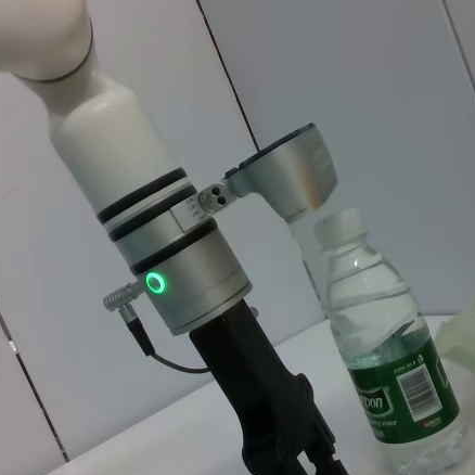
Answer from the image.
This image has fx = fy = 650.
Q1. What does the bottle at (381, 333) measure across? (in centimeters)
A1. 5.7

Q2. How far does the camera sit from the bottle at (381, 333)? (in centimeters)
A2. 40.4

